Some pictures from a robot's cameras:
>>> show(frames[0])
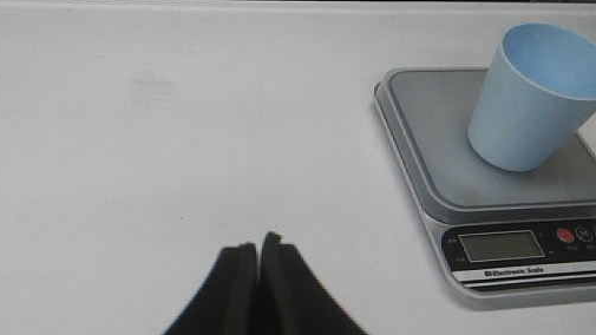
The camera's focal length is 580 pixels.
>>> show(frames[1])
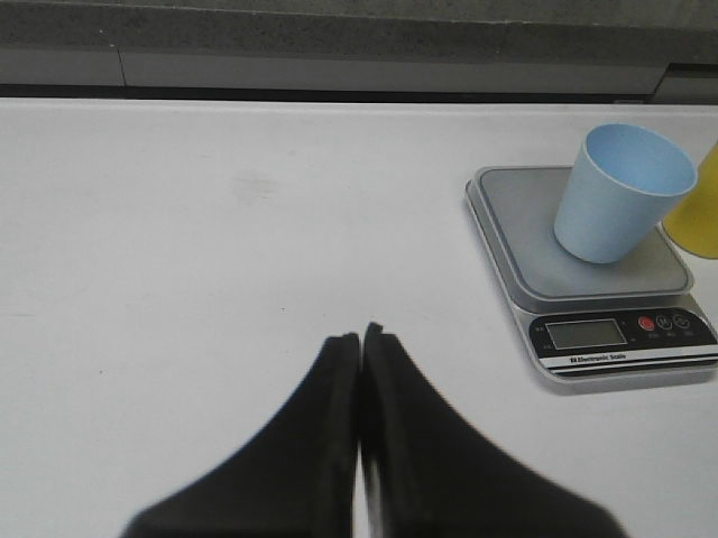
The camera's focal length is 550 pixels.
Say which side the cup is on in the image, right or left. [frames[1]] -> right
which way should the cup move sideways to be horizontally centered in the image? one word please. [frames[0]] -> left
